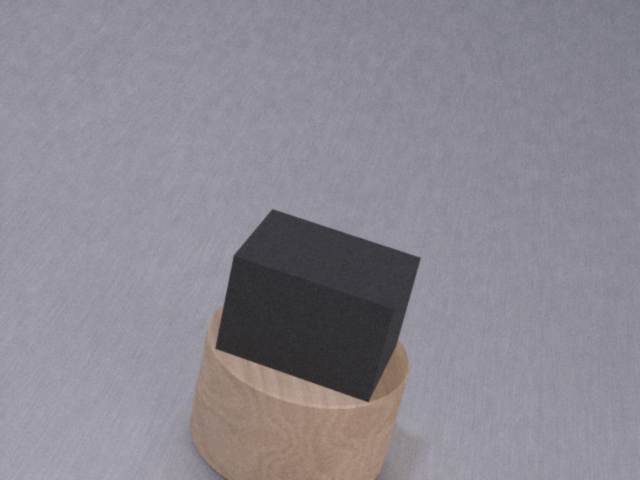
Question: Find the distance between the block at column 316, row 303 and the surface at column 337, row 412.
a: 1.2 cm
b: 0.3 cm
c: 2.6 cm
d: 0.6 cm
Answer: c: 2.6 cm

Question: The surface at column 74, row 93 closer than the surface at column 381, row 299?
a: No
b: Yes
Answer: a: No

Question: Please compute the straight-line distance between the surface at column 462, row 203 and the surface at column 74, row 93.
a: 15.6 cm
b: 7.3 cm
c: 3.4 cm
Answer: a: 15.6 cm

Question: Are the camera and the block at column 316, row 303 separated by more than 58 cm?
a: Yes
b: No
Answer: b: No

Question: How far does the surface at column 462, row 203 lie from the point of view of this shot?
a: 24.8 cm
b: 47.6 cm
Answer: b: 47.6 cm

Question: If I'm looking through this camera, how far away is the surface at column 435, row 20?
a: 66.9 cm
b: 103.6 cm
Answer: a: 66.9 cm

